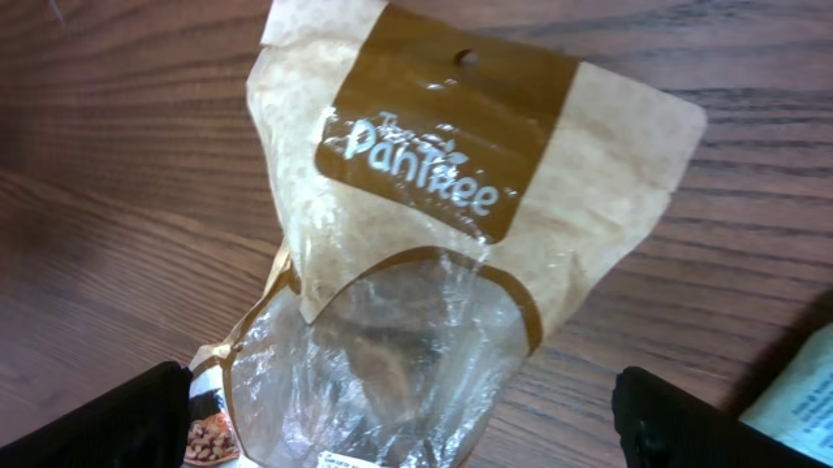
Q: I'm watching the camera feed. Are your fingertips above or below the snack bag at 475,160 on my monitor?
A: below
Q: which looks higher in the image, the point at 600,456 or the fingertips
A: the fingertips
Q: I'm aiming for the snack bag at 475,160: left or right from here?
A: right
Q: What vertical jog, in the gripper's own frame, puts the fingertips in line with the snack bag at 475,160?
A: 3.6 cm up
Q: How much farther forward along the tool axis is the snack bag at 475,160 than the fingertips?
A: around 6.1 cm
